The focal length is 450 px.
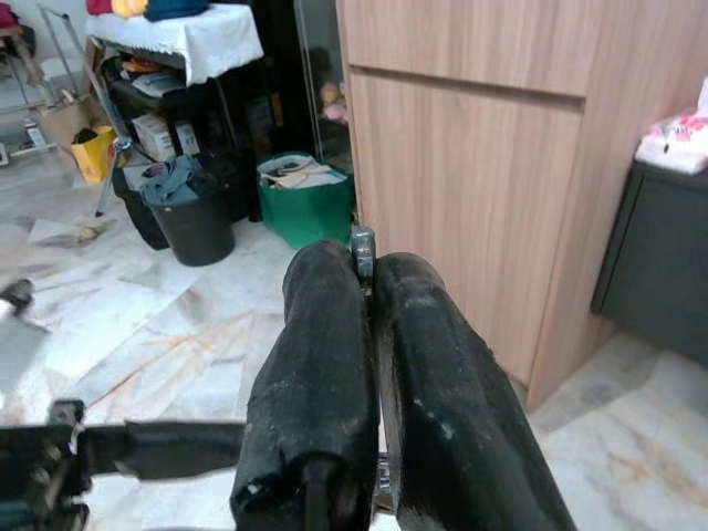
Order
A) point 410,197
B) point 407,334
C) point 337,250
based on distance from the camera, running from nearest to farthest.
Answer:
point 407,334, point 337,250, point 410,197

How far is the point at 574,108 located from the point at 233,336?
1086mm

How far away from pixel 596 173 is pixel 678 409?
661 millimetres

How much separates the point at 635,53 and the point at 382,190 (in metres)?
0.617

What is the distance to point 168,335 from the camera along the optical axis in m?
1.391

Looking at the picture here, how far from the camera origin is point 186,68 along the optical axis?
4.535 ft

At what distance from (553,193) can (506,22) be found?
0.282 meters

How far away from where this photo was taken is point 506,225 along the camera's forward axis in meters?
0.857

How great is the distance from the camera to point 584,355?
3.335 feet

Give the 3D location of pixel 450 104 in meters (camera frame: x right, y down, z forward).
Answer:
(0.200, -0.298, 0.843)

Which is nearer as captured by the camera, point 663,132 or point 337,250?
point 337,250

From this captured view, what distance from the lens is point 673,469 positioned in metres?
0.877

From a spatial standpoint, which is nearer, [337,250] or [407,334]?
[407,334]

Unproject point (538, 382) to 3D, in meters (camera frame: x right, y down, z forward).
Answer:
(0.416, 0.266, 0.949)

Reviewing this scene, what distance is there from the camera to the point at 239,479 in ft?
0.197

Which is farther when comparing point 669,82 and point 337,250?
point 669,82

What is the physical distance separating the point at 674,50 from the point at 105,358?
1533 millimetres

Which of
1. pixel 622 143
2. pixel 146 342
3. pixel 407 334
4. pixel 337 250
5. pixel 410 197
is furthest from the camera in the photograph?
pixel 146 342

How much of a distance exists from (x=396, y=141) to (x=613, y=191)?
456mm

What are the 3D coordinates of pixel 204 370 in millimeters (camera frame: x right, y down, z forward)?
(-403, 313, 1252)

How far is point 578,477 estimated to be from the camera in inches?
34.93

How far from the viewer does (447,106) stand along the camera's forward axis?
0.851m

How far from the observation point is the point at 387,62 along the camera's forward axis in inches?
36.27
